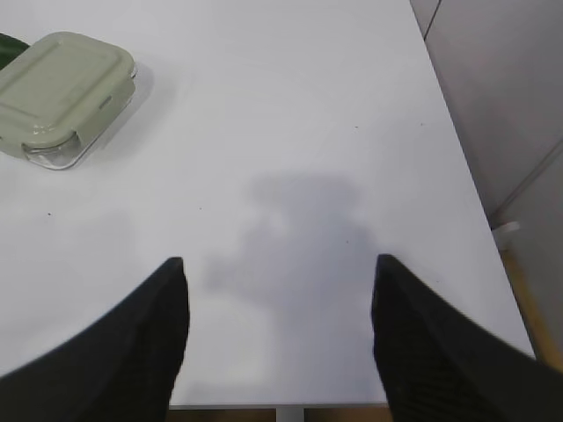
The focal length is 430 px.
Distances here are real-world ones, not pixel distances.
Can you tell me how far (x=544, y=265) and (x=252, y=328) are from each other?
0.966 meters

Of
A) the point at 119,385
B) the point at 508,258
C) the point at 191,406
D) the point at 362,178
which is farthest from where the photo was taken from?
the point at 508,258

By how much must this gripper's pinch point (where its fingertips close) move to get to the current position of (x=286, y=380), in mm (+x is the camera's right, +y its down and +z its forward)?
(3, 112, 201)

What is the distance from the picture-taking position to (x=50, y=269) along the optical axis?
352mm

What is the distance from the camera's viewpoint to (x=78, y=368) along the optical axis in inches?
2.71

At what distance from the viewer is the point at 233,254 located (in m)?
0.376

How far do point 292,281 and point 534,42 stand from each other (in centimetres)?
68.1

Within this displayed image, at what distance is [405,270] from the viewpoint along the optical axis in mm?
108

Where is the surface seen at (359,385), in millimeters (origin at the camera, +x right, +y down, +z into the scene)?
(57, 143, 326)

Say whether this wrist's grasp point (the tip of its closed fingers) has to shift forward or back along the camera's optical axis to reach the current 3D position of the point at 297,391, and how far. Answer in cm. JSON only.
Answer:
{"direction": "forward", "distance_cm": 19.8}

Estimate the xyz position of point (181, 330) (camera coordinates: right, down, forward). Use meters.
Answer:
(-0.026, 0.034, 0.110)

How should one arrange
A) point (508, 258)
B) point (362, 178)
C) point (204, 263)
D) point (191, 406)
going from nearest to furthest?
point (191, 406), point (204, 263), point (362, 178), point (508, 258)

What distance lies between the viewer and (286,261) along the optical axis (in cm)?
37.8

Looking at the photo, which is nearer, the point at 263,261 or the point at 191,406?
the point at 191,406

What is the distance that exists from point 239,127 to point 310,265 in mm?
174

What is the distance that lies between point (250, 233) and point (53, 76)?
0.753 ft

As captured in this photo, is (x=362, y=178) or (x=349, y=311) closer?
(x=349, y=311)

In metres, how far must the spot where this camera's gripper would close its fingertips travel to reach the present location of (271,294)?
0.244

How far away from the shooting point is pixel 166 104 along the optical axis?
1.550ft

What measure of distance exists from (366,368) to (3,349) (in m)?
0.267

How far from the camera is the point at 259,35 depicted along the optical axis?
56.1 cm

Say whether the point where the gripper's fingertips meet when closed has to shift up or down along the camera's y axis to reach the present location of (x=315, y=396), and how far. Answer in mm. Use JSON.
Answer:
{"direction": "down", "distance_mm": 122}

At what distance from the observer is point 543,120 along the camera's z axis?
3.005 feet

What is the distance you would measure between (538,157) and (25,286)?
1054 millimetres

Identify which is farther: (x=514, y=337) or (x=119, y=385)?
(x=514, y=337)

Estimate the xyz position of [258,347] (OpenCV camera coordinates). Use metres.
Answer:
(-0.019, 0.118, 0.333)

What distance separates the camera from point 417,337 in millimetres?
87
